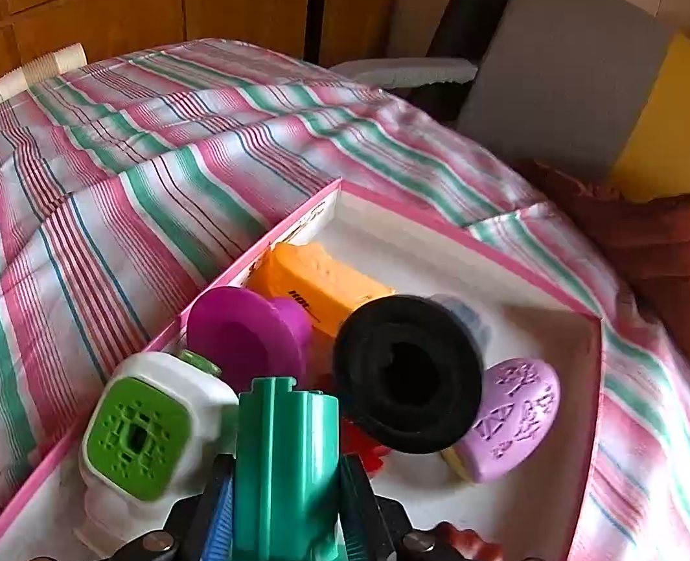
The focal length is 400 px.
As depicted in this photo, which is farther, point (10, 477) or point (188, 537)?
point (10, 477)

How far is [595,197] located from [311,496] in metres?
0.350

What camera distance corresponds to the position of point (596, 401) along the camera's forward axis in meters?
0.165

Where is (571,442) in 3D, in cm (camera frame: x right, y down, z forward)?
(11.4, 7.1, 16.1)

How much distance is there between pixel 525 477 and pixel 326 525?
0.116 metres

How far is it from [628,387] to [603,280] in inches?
4.24

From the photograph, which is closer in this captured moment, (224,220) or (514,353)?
(514,353)

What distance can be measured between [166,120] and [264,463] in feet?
1.290

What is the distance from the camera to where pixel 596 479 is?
0.544 ft

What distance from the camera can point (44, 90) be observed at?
1.592ft

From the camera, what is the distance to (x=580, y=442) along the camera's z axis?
0.155 metres

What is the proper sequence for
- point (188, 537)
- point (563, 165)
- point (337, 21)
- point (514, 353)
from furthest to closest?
1. point (337, 21)
2. point (563, 165)
3. point (514, 353)
4. point (188, 537)

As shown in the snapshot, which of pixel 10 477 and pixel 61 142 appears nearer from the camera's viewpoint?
pixel 10 477

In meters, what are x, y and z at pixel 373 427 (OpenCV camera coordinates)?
(0.012, 0.055, 0.142)

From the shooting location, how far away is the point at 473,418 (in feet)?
0.401

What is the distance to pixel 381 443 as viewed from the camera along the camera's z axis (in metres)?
0.145

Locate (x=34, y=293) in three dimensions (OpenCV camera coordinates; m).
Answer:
(-0.188, -0.001, 0.190)

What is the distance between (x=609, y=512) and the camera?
0.494 ft

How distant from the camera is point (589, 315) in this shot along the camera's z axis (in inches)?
8.19

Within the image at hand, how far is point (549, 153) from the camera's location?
30.84 inches

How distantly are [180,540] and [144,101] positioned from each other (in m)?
0.450

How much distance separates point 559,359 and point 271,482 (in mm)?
190

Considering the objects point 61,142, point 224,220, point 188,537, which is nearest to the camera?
point 188,537
